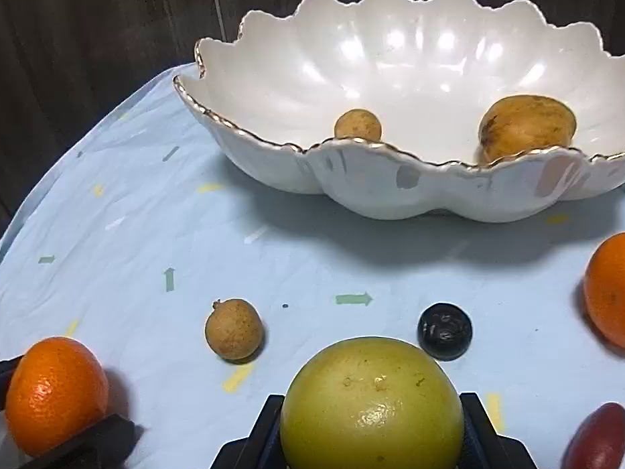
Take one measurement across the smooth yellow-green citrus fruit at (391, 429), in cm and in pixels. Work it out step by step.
Physical size ~ 4.3 cm
Edge pixels: (281, 415), (462, 438)
Size in pixels = sqrt((462 - 281)**2 + (438 - 415)**2) = 182 px
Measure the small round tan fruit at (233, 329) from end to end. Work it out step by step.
Physical size ~ 2.3 cm
Edge pixels: (233, 299), (233, 360)
Size in pixels = 360 - 299 = 61 px
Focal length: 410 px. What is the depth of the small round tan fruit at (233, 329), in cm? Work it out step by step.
Depth = focal length * physical size / size in pixels = 410 * 2.3 / 61 = 15.5 cm
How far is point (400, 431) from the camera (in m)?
0.083
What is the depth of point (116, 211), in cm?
21.5
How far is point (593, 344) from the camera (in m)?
0.147
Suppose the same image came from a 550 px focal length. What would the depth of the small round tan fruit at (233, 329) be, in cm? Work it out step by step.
Depth = focal length * physical size / size in pixels = 550 * 2.3 / 61 = 20.7 cm
